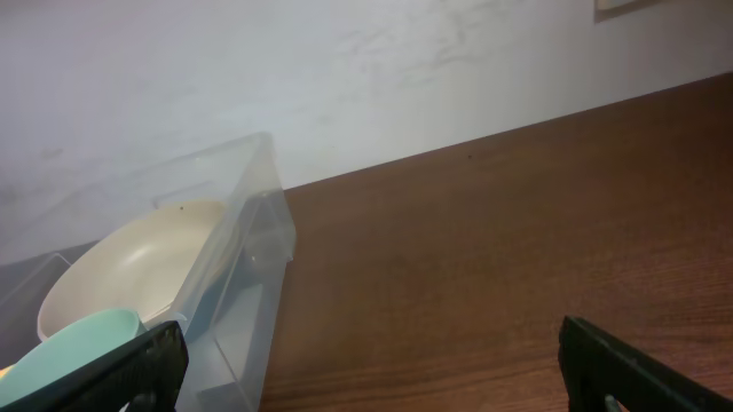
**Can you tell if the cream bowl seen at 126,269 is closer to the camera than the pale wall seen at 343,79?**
yes

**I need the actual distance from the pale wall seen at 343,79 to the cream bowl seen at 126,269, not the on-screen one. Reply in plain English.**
The actual distance between the pale wall seen at 343,79 and the cream bowl seen at 126,269 is close to 15.2 inches.

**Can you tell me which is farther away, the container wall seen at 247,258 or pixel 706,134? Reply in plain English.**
Between the container wall seen at 247,258 and pixel 706,134, the more distant from the lens is pixel 706,134.

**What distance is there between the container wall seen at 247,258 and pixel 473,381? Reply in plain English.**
Measured point to point, the container wall seen at 247,258 and pixel 473,381 are 7.8 inches apart.

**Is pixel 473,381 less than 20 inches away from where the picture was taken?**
yes

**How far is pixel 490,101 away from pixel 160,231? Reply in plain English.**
The vector from pixel 490,101 to pixel 160,231 has a length of 20.0 inches.

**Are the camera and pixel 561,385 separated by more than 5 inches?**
yes

